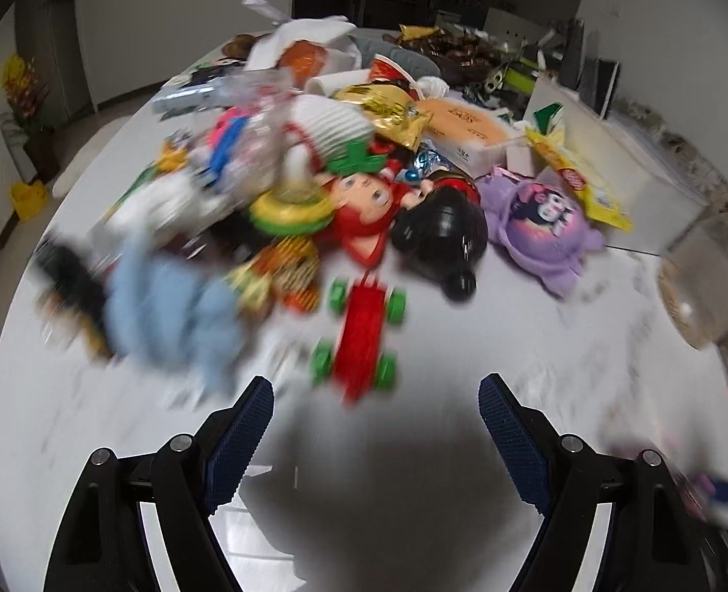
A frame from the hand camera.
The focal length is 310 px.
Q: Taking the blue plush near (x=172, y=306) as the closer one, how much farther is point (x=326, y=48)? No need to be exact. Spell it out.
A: seventeen centimetres
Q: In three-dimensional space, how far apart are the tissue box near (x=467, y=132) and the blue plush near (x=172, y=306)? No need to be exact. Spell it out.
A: twenty-seven centimetres
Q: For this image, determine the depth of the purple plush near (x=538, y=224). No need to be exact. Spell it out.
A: eighteen centimetres
